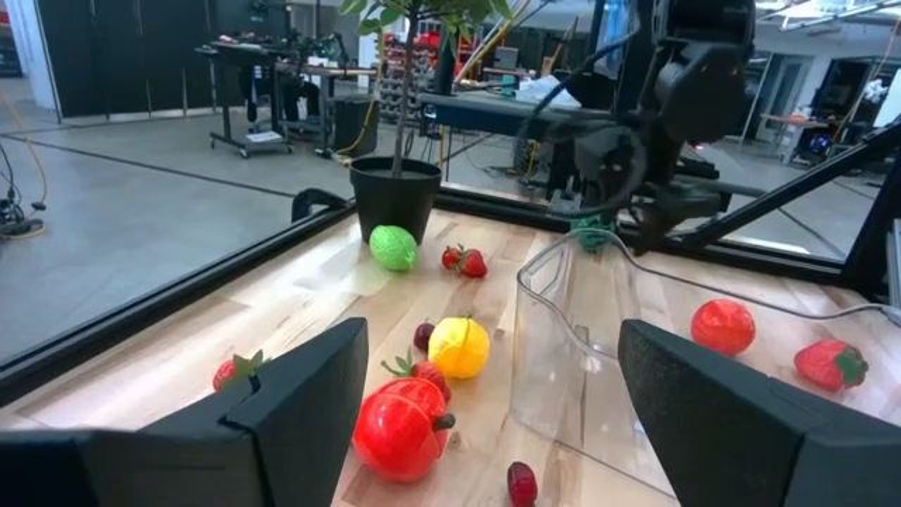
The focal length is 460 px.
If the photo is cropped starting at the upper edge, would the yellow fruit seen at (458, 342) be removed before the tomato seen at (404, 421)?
yes
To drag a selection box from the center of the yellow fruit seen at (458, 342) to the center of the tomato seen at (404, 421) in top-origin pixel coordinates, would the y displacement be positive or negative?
positive
